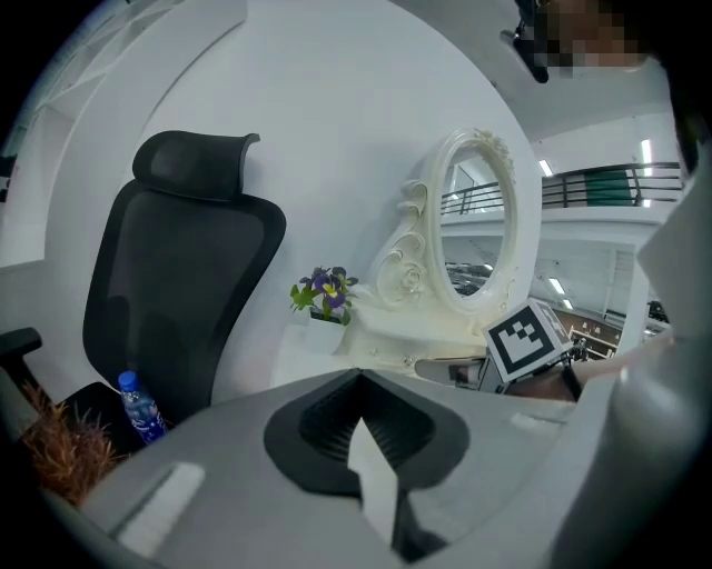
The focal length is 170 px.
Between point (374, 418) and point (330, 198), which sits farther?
point (330, 198)

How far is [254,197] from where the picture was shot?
276mm

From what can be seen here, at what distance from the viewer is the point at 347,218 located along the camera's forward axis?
0.419 meters

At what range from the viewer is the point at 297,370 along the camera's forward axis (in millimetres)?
226

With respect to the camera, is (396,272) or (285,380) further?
(396,272)

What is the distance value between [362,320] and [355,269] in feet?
0.641

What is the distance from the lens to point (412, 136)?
0.410 metres

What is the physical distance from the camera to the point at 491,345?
0.143 metres

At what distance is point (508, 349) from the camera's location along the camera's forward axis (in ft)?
0.418

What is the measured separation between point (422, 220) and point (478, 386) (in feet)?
1.176

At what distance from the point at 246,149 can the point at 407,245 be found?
1.272 ft

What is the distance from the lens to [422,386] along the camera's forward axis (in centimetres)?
8.0

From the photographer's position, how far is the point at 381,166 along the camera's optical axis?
16.30 inches

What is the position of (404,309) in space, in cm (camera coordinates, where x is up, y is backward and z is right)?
(-6.2, -41.5, 11.9)

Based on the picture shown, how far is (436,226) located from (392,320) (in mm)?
258

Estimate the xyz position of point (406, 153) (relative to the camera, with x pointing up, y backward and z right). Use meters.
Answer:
(0.400, -0.423, 0.149)

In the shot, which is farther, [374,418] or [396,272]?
[396,272]
